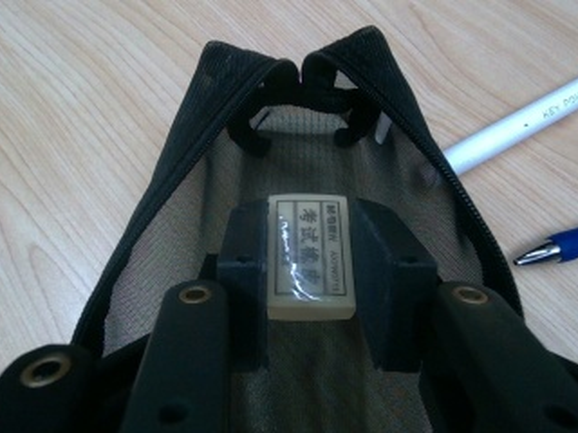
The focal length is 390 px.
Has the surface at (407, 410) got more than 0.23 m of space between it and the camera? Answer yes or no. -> no
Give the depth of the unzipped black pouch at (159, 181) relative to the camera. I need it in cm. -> The distance from the camera to the unzipped black pouch at (159, 181) is 8.7 cm.
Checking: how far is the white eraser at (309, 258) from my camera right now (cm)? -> In camera coordinates, the white eraser at (309, 258) has a depth of 10.0 cm.
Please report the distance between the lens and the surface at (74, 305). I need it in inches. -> Relative to the camera, the surface at (74, 305) sits at a depth of 6.4 in.
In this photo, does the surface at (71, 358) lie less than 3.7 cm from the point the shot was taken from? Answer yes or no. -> no
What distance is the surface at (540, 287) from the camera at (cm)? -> From where the picture was taken, the surface at (540, 287) is about 16.2 cm away.
